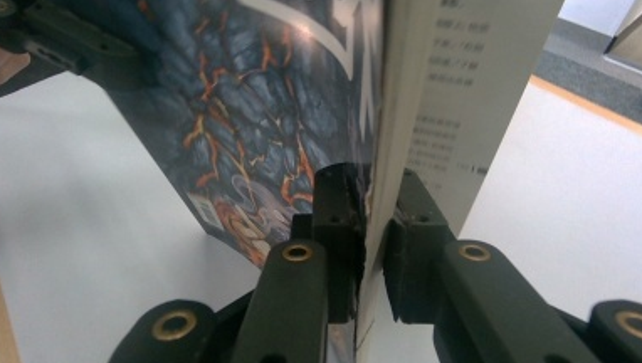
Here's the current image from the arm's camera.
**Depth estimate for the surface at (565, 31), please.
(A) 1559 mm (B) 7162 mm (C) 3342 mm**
A

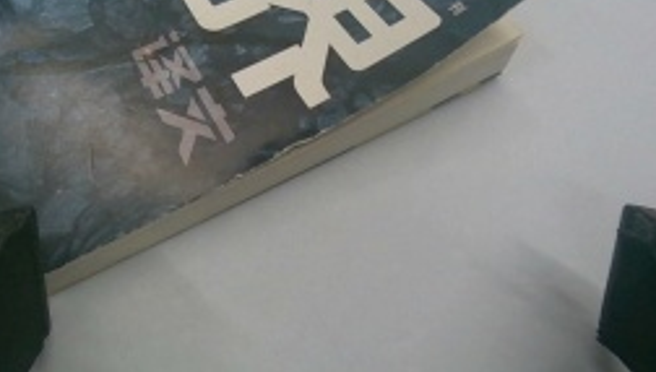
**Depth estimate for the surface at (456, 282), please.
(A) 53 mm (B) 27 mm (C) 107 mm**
C

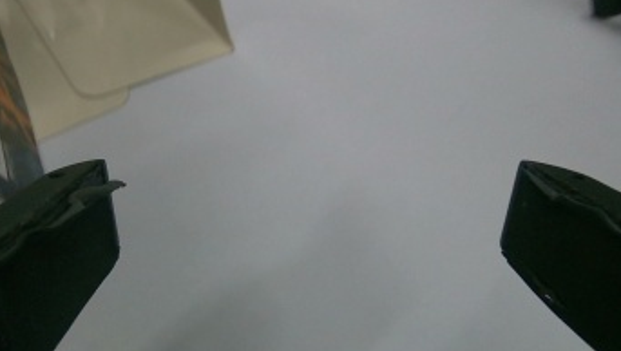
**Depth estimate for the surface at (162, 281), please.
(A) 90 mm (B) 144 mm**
B

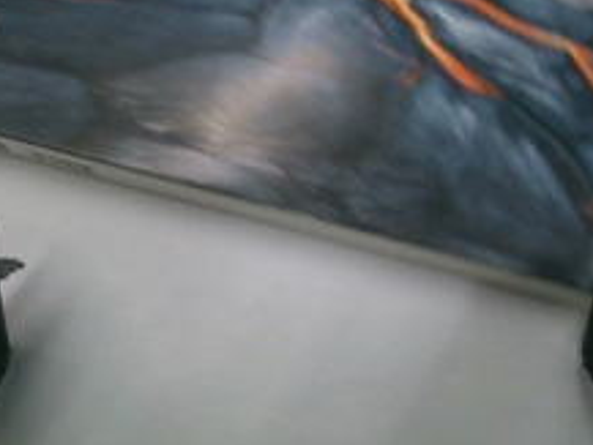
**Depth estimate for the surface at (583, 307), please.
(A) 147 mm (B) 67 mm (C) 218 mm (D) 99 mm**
D

